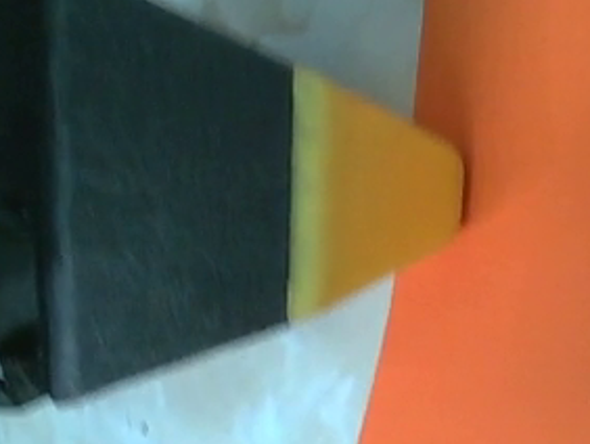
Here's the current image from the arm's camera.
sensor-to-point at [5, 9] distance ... 10 cm
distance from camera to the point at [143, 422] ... 25 cm
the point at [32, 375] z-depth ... 11 cm
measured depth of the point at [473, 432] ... 14 cm
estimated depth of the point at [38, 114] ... 10 cm
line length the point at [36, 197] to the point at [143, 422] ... 16 cm
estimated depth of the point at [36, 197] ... 11 cm
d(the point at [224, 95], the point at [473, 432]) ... 7 cm
